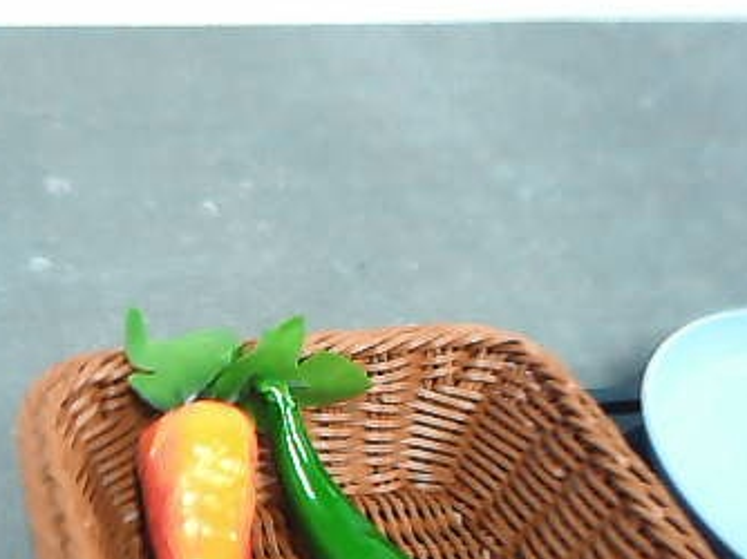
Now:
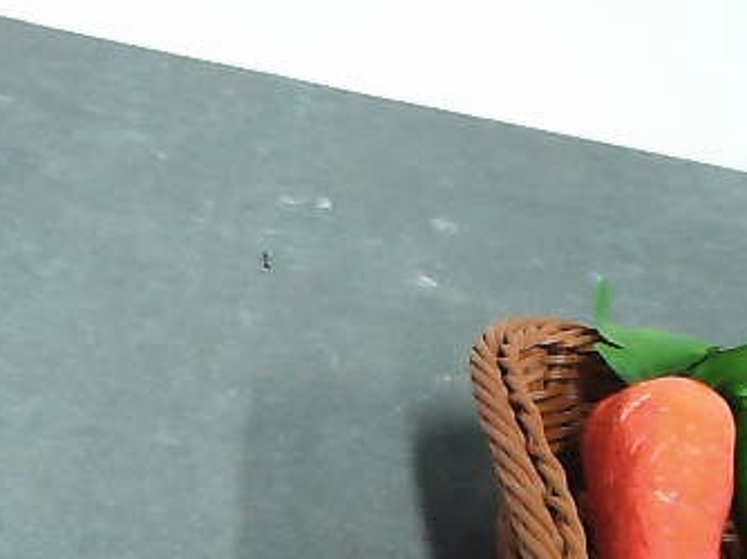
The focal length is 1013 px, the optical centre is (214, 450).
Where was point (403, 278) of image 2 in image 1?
[16, 266]
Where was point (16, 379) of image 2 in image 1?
out of view
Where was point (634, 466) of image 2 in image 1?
[164, 502]
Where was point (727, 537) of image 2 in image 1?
[278, 517]
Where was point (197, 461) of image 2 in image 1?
out of view
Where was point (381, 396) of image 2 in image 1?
out of view
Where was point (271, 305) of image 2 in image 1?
out of view
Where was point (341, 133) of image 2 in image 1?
out of view
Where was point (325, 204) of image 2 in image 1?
out of view
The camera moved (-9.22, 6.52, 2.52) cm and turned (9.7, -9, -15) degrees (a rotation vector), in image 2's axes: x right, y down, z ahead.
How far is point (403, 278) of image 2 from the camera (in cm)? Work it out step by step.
In image 1: (16, 266)
Lens distortion: small
Corrected for the turn = (16, 266) rotated by (-9.7, 9, 15) degrees = (209, 416)
Parallax in x = 209 - 403 = -194 px
Pixels from centre = 209 - 214 = -5 px
Depth = (focal length * move right - pixels from centre * move ahead) / parallax = (1013 * (-9.22) - (-5) * 2.52) / (-194) = (-9339.86 - (-12.6)) / (-194) = -9327.26 / (-194) = 48.1 cm
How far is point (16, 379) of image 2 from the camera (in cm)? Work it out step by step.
In image 1: out of view, so can't triangulate
Depth by eye ≈ 35.9 cm
